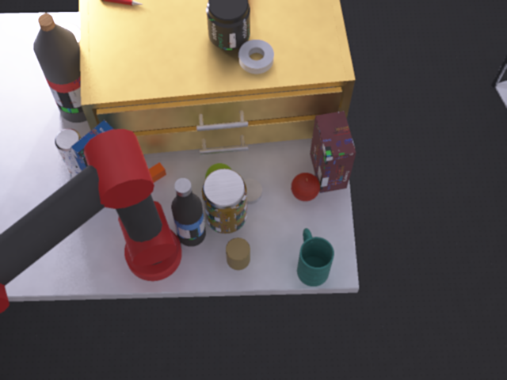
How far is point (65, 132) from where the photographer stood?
1551 mm

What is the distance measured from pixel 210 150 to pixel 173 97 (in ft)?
0.546

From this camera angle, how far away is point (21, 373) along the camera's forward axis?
239.9 centimetres

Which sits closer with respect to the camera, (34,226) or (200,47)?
(34,226)

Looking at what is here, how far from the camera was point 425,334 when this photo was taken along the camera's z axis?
2.456m

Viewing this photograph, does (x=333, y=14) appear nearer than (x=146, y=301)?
Yes

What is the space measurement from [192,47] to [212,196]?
306mm

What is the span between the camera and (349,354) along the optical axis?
2.428m

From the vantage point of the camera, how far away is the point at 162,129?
5.236 feet

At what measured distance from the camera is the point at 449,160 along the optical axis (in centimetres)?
272.7

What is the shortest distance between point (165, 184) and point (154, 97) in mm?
233

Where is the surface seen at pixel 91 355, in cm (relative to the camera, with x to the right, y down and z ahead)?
(-51.2, 52.5, 242.4)

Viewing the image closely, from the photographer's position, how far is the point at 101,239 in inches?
62.82

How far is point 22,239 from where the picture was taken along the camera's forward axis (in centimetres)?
116.4

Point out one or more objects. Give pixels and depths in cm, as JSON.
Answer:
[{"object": "bottle", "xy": [60, 66], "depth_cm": 151.9}, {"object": "box", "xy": [332, 151], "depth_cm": 150.0}]

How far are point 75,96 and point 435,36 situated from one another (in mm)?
1761

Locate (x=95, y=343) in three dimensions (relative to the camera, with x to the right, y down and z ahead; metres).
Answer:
(-0.503, 0.488, 2.441)
